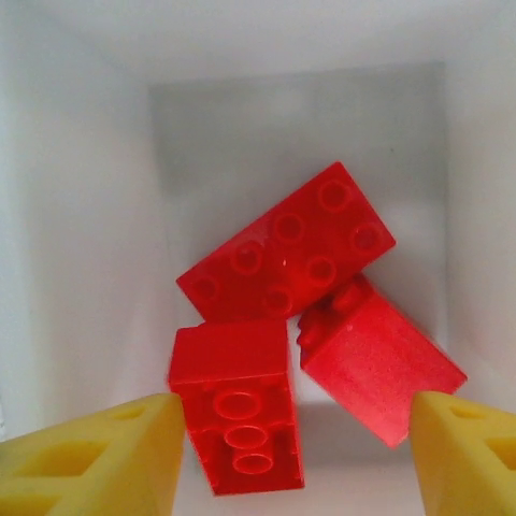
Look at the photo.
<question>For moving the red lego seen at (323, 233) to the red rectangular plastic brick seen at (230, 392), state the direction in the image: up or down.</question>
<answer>down</answer>
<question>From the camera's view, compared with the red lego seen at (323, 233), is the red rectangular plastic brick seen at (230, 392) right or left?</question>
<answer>left</answer>
